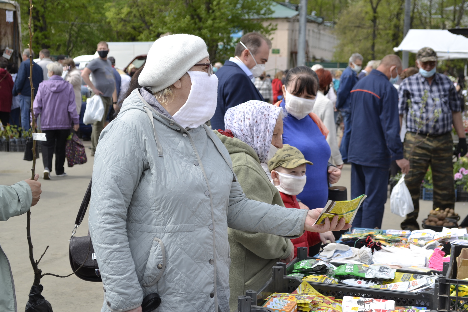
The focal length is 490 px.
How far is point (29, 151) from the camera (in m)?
4.961
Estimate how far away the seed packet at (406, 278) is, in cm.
272.7
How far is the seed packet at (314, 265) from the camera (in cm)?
279.3
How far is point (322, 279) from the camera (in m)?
2.637
